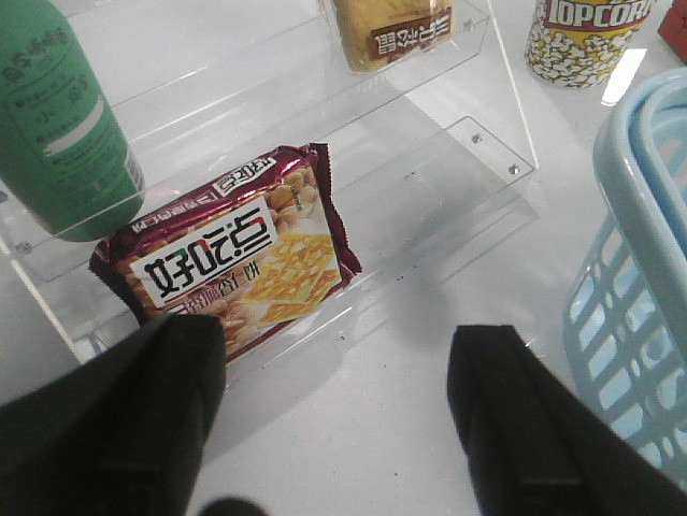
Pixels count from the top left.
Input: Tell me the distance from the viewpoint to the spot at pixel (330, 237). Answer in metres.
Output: 0.350 m
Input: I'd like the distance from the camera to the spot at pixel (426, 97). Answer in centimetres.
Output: 52.0 cm
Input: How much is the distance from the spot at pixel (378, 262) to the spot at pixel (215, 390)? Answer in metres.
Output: 0.314 m
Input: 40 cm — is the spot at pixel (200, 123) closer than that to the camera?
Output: no
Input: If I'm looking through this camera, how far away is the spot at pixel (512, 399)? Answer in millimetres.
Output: 88 mm
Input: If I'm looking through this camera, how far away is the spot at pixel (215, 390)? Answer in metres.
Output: 0.111 m
